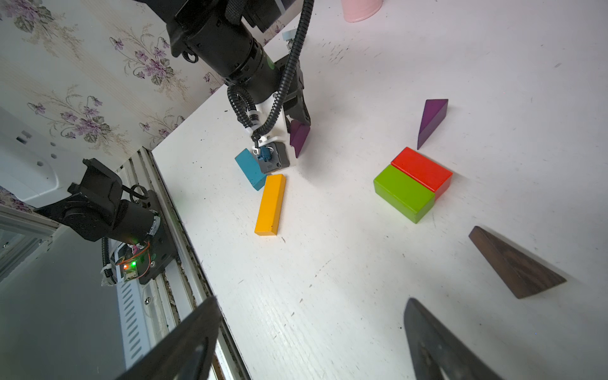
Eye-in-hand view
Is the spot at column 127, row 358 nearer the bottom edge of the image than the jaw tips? yes
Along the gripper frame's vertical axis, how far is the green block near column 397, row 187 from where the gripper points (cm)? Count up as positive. -2.1
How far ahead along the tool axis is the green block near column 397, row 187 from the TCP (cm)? 15.8
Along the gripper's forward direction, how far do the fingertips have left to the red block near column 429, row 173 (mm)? 159
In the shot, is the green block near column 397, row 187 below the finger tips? no
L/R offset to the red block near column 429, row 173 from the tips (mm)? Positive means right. 137
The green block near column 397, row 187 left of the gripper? no
